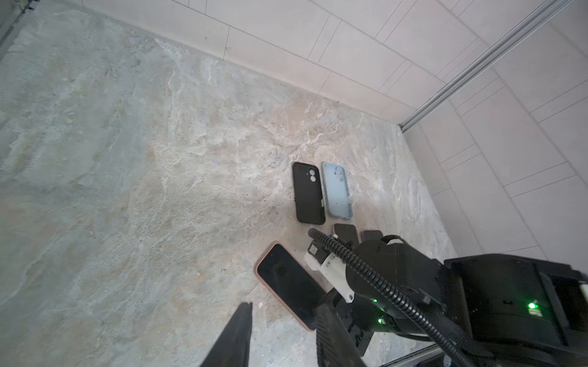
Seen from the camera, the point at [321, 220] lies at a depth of 48 centimeters.
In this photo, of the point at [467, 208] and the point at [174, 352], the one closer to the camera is the point at [174, 352].
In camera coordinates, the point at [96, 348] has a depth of 25 centimeters.
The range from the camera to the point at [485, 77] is 69 centimeters.
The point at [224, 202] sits 40 centimeters from the camera.
